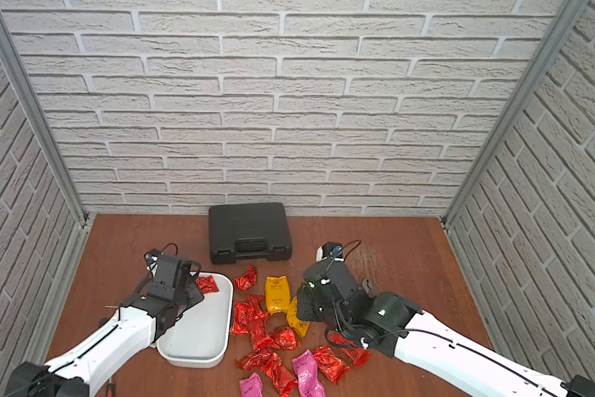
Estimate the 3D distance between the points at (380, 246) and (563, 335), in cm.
48.5
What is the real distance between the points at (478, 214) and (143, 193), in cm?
100.5
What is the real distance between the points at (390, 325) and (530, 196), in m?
0.662
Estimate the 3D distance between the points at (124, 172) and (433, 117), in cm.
86.9
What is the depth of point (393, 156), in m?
1.103
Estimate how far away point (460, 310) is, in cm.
102.6
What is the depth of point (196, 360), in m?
0.864
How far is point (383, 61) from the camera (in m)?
0.893
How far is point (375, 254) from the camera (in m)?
1.144
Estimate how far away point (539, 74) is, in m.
0.880
